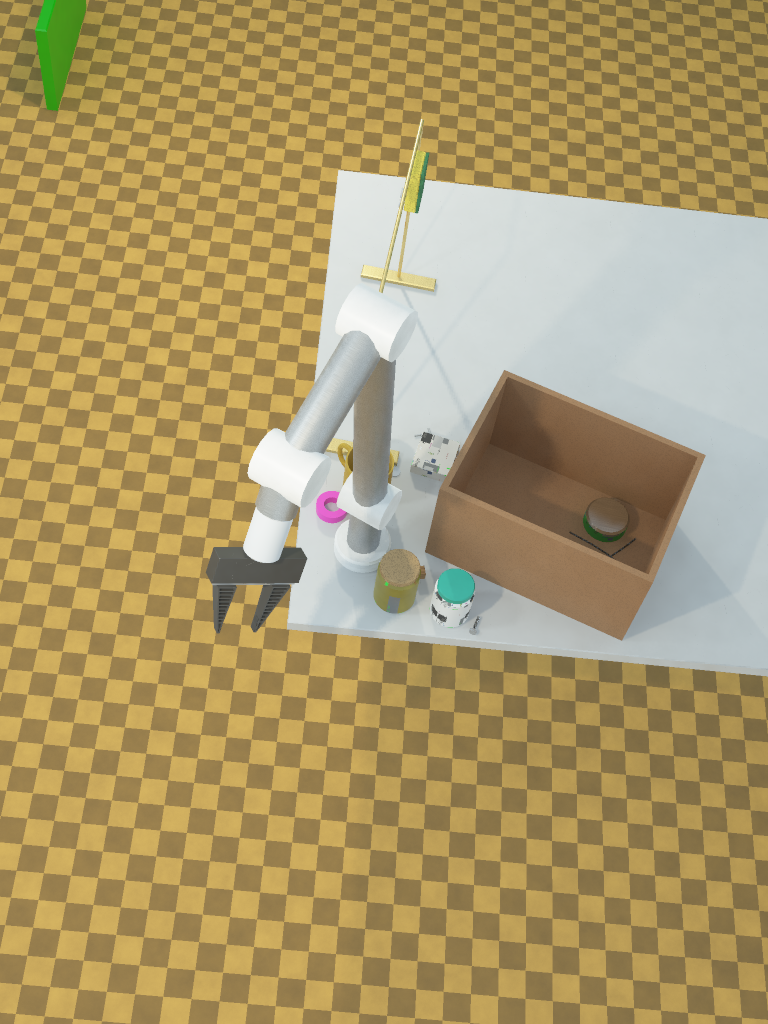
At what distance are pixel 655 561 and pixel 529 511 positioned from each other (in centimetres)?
35.6

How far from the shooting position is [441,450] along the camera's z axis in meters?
2.661

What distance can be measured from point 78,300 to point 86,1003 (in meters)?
1.923

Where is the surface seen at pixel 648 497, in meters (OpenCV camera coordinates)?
(0.509, -0.028, 2.620)

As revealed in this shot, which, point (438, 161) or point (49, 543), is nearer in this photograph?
point (49, 543)

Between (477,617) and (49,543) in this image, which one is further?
(49,543)

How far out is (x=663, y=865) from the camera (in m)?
3.130

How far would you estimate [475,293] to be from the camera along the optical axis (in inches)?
114.94

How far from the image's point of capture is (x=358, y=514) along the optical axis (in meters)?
2.385

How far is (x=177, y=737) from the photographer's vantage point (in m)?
3.185

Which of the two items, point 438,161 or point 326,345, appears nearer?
point 326,345

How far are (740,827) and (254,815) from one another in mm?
1137

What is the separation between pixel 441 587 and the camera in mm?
2409

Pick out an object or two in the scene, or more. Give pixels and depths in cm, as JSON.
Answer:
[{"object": "can", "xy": [606, 519], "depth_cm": 259.7}, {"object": "jar", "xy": [397, 581], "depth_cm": 239.5}]

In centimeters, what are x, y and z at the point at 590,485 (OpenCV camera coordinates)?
(40.5, -5.2, 267.1)

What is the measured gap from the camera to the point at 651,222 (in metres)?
3.081

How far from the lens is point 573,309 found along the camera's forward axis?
115.00 inches

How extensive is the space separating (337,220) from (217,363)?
89.0cm
